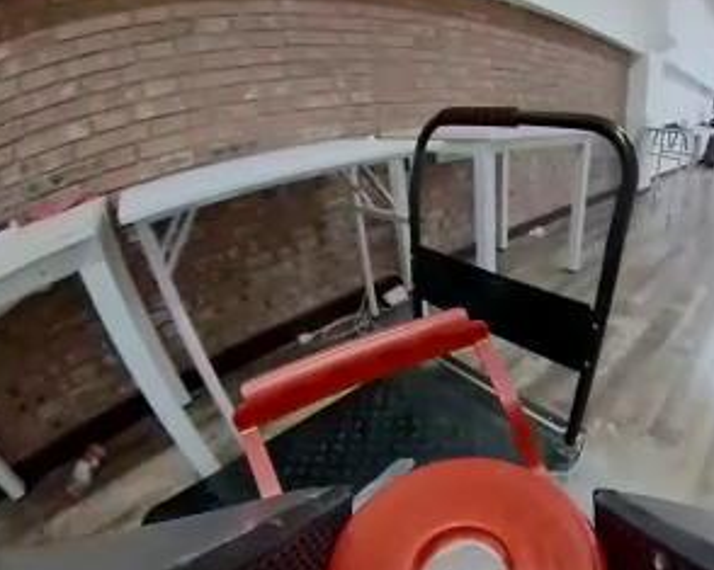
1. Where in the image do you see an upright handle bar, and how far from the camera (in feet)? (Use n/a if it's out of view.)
(523, 117), 1.8ft
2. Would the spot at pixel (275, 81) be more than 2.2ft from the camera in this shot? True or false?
true
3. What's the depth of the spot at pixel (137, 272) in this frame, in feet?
3.9
